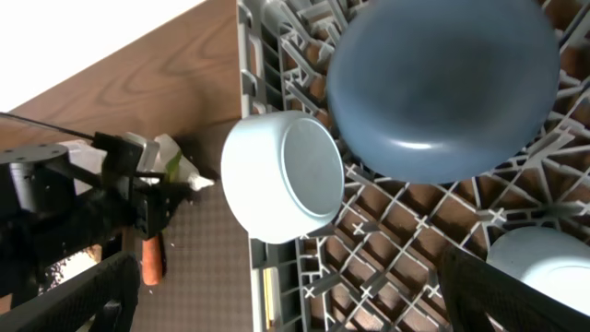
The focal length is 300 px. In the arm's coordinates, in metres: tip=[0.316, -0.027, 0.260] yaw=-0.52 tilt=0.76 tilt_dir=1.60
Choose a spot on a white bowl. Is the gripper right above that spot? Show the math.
White bowl: pixel (281, 161)
Spot straight below the gripper: (398, 241)
Gap right in the picture ≈ -0.054 m
Gap up in the picture ≈ 0.059 m
Picture right, in the arm's axes = (cos(yaw), sin(yaw)) = (cos(-0.52), sin(-0.52)) = (0.868, -0.497)
Picture up, in the arm's axes = (-sin(yaw), cos(yaw)) = (0.497, 0.868)
Move = gap right × picture right + gap up × picture up = -0.054 × (0.868, -0.497) + 0.059 × (0.497, 0.868) = (-0.018, 0.078) m
Target = tip + move = (0.316, -0.027) + (-0.018, 0.078) = (0.298, 0.051) m
Distance to move = √((-0.018)² + 0.078²) = 0.080 m
Lined up (within 0.02 m)? 0.080 ≥ 0.02, so no
